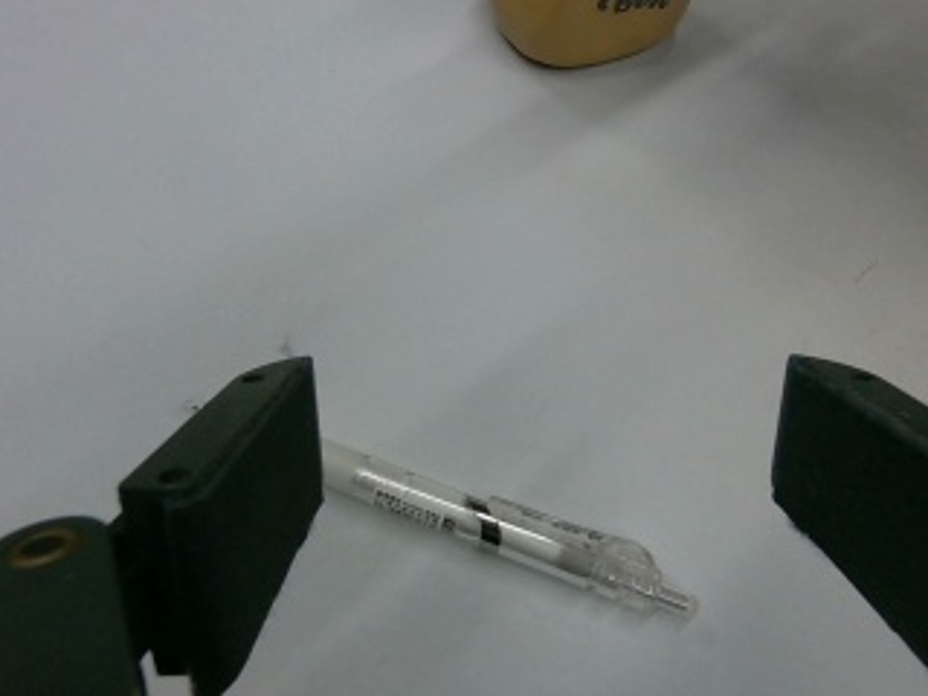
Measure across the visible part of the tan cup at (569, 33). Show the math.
Real size ≈ 6.8 cm
Opposite edges: (503, 33), (671, 33)
Apparent size = 671 − 503 = 168 px
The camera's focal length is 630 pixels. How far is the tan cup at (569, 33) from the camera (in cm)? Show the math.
Distance from the camera = focal length × real size / apparent size = 630 × 6.8 / 168 = 25.5 cm
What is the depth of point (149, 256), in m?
0.20
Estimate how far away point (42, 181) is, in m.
0.21
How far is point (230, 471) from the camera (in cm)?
6.9
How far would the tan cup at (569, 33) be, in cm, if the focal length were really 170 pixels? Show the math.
Distance from the camera = focal length × real size / apparent size = 170 × 6.8 / 168 = 6.9 cm
